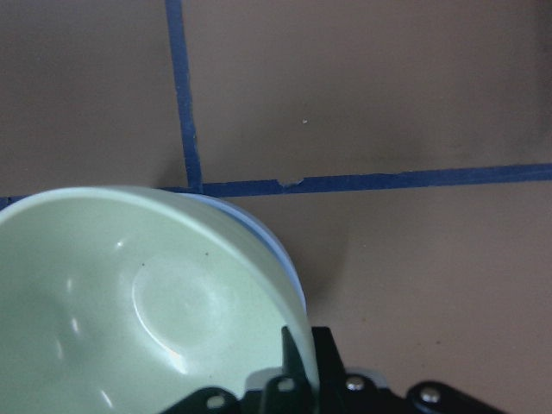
Depth to point 276,160, please. No need to be exact.
Answer: The distance from the camera to point 276,160 is 25 cm.
What's the camera's distance to point 12,177? No need to be exact.
Answer: The distance from the camera to point 12,177 comes out to 28 cm.
Distance from point 276,160 to point 197,311? No need to be exact.
Answer: The vector from point 197,311 to point 276,160 has a length of 11 cm.
does the camera sit more than 10 cm from point 172,158
(Y/N)
Answer: Y
